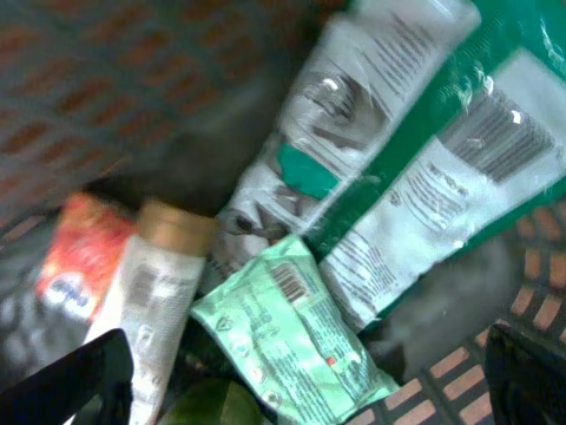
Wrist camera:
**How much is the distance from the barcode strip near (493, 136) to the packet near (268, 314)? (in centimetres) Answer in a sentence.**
Going straight from the barcode strip near (493, 136) to the packet near (268, 314) covers 16.1 cm.

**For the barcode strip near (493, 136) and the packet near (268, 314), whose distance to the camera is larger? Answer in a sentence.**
Ranking the barcode strip near (493, 136) and the packet near (268, 314) by depth, the farther comes out as the packet.

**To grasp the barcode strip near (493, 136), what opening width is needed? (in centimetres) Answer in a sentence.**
For the barcode strip near (493, 136), the width is 3.5 cm.

